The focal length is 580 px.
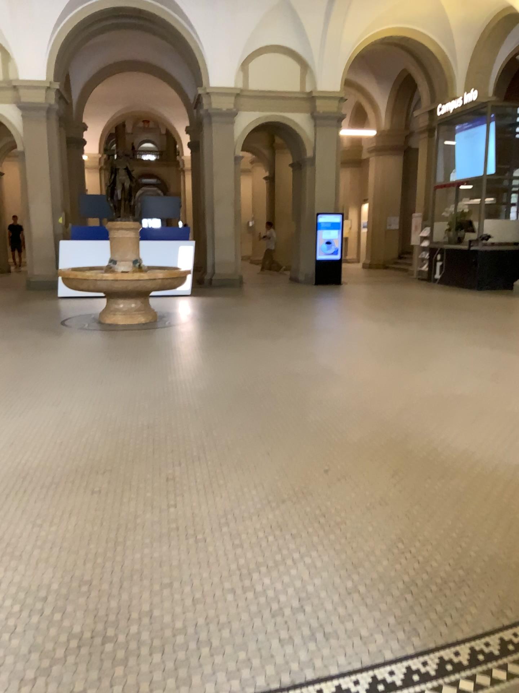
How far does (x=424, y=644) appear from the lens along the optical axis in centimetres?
195

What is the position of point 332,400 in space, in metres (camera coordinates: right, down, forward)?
(0.58, 0.45, 4.68)

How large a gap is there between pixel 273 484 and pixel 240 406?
142 centimetres

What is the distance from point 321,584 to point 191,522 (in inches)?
29.7

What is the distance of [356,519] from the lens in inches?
110

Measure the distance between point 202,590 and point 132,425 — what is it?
2.03m

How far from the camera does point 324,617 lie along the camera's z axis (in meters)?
2.09

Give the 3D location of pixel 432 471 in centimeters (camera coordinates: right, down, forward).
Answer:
(99, 73, 334)

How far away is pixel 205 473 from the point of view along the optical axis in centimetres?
331

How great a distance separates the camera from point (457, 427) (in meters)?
4.07

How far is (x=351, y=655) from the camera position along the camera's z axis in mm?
1894

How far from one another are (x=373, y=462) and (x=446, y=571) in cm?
112

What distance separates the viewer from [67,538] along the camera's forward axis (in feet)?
8.55

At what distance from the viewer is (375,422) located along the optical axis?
418 centimetres

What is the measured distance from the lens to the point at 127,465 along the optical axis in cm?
341

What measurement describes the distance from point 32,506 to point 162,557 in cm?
85

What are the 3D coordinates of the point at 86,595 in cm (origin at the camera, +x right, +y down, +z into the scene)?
(-67, 96, 221)
